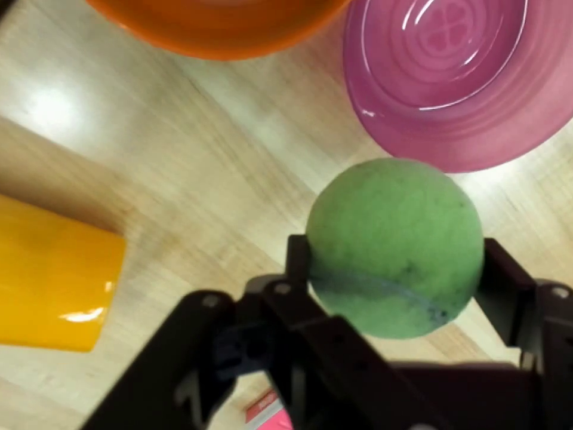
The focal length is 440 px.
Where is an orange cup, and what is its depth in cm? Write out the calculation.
Position in the image: (22, 269)
Edges: (16, 345), (29, 205)
Apparent span = √((29 - 16)² + (345 - 205)²) = 141 px
Actual span ≈ 6.8 cm
Distance from the camera = focal length · actual span / apparent span = 440 · 6.8 / 141 = 21.2 cm
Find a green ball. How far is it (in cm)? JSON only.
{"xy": [395, 239], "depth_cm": 12.9}
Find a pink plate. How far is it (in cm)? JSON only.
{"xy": [500, 141], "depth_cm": 21.4}
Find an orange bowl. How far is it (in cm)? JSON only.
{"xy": [219, 48], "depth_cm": 15.7}
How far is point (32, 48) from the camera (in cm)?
20.5
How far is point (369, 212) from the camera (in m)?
0.13
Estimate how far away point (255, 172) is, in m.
0.25
